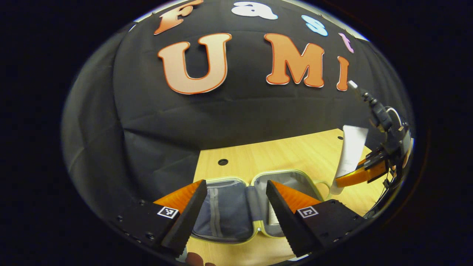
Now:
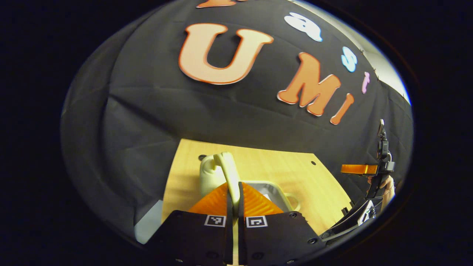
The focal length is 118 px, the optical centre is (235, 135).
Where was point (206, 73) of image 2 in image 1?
[194, 86]
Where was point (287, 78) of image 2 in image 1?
[267, 62]
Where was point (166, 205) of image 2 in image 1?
hidden
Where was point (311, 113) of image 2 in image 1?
[311, 86]
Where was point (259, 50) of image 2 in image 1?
[225, 48]
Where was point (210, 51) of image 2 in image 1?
[187, 66]
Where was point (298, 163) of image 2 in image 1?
[324, 142]
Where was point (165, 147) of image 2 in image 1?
[189, 162]
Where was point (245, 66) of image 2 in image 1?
[221, 66]
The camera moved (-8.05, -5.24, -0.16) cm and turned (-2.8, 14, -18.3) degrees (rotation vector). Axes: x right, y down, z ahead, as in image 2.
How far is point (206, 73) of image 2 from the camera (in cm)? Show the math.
In image 1: (194, 86)
Lens distortion: too large to triangulate
Depth ≈ 39.6 cm
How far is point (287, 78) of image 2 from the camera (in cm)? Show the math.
In image 1: (267, 62)
Lens distortion: too large to triangulate
Depth ≈ 43.3 cm
